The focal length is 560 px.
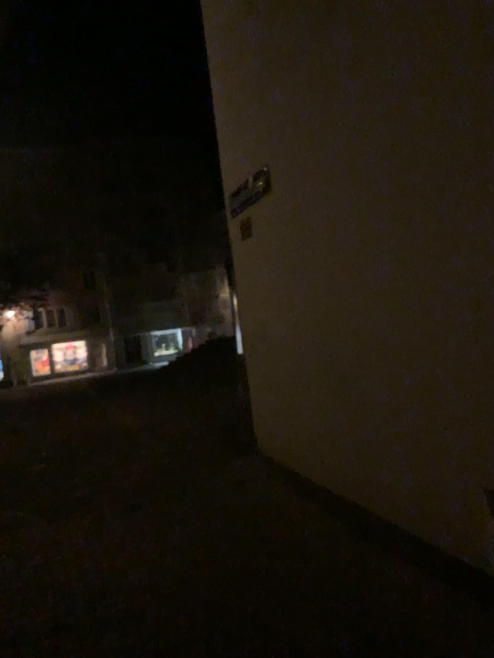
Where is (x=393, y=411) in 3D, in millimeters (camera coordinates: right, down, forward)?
(818, 495, 3072)

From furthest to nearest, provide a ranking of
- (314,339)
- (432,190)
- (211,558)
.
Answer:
1. (314,339)
2. (211,558)
3. (432,190)

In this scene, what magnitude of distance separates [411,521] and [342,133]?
220cm

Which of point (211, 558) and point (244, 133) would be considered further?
point (244, 133)

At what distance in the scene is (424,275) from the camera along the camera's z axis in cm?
270

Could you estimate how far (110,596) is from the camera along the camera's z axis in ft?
10.4

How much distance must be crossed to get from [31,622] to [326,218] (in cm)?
285

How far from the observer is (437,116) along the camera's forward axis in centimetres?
247

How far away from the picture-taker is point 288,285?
4.12 metres

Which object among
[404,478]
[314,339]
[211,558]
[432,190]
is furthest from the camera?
[314,339]

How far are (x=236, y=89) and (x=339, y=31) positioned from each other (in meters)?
1.66

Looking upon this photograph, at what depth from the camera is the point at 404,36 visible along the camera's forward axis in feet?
8.60

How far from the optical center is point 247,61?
4309 mm

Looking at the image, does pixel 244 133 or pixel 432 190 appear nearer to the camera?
pixel 432 190

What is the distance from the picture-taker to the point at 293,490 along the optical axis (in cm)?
435

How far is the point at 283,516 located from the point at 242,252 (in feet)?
7.33

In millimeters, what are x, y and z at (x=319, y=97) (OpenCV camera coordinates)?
(444, -1361, 3369)

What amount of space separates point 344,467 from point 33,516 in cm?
274

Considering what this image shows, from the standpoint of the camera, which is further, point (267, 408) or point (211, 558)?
point (267, 408)

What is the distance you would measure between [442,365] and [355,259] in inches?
34.4

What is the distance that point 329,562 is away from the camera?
3.14 meters

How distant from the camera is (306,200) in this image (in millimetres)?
3695

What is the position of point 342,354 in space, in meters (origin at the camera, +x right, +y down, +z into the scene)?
(0.61, 0.21, 3.51)
